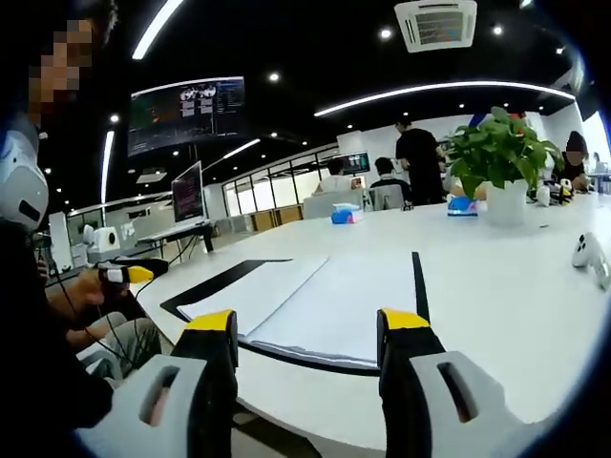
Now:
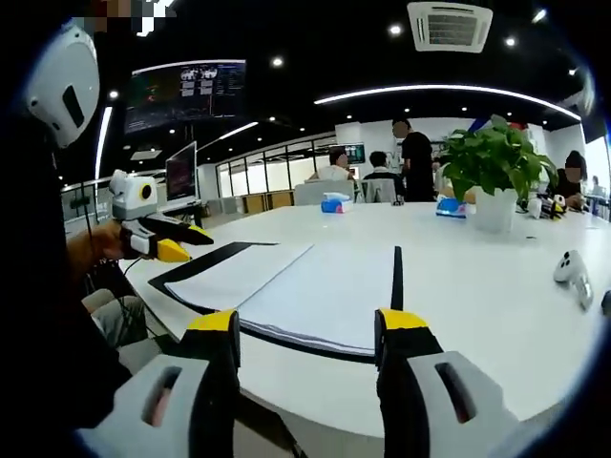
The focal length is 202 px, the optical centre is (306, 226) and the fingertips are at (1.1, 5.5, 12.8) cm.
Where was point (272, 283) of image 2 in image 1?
[291, 301]
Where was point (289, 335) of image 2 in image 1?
[315, 355]
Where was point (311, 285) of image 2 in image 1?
[331, 300]
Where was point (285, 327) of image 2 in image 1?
[309, 348]
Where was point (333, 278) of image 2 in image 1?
[352, 290]
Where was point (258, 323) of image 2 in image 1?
[281, 346]
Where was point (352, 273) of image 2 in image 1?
[371, 283]
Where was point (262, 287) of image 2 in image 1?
[280, 306]
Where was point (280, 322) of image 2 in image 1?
[303, 343]
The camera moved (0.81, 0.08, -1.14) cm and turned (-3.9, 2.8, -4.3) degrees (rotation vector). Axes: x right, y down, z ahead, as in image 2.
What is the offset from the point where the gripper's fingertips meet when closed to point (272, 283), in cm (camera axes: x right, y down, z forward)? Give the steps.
In image 1: (291, 301)
Lens distortion: small
Corrected for the turn = (291, 301) rotated by (3.9, -2.8, 4.3) degrees = (276, 284)
Parallax in x = 276 - 272 = 4 px, too small to triangulate
Estimated depth ≈ 31.0 cm
Right of the camera ≈ -5.4 cm
Down from the camera ≈ 9.2 cm
Offset = (right, down, depth) - fingertips = (-5.4, 9.2, 31.0) - (1.1, 5.5, 12.8) = (-6.5, 3.7, 18.2) cm
Between the fingers? no
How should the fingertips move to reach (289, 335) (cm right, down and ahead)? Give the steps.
In image 1: (315, 355)
Lens distortion: too large to triangulate
Estimated depth ≈ 18.2 cm
Right of the camera ≈ -1.7 cm
Down from the camera ≈ 11.0 cm
Offset = (right, down, depth) - fingertips = (-1.7, 11.0, 18.2) - (1.1, 5.5, 12.8) = (-2.8, 5.5, 5.4) cm
Between the fingers? no
